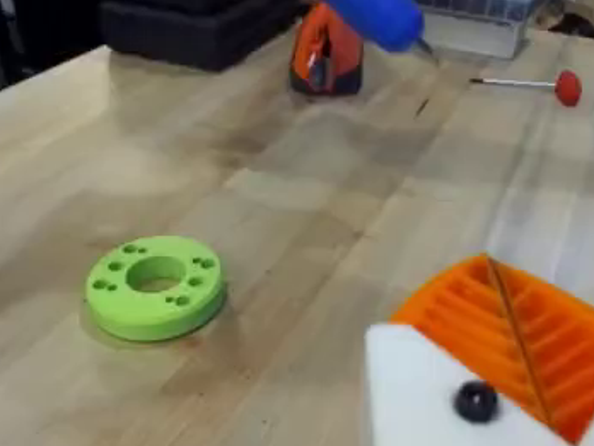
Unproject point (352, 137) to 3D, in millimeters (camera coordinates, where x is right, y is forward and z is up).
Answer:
(56, 622, 85)

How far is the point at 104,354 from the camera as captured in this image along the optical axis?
1.255 ft

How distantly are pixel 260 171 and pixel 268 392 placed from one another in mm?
252

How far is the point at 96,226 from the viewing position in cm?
49.4

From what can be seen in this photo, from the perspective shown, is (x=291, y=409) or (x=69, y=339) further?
(x=69, y=339)

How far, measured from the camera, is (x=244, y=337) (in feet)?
1.292

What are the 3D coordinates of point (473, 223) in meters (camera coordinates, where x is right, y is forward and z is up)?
(0.144, 0.498, 0.000)

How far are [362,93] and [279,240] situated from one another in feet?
0.970

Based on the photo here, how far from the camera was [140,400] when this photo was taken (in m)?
0.354

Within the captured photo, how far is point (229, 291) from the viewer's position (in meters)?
0.429

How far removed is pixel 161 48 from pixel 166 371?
497 mm

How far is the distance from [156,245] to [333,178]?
0.184m

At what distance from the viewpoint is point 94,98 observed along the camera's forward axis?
689 mm

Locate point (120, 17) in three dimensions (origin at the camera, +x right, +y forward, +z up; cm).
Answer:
(-20.7, 76.3, 24.0)

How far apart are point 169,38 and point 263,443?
551mm

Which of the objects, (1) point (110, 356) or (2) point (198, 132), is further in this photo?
(2) point (198, 132)

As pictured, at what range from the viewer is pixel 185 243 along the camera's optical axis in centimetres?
44.1

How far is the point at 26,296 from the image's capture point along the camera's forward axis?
428 mm

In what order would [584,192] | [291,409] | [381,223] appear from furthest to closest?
[584,192] → [381,223] → [291,409]

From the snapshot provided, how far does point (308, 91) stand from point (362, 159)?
5.93 inches

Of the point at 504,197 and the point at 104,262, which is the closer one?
the point at 104,262

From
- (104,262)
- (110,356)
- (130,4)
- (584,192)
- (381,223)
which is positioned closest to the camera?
(110,356)

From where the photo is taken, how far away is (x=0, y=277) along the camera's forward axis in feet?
1.454
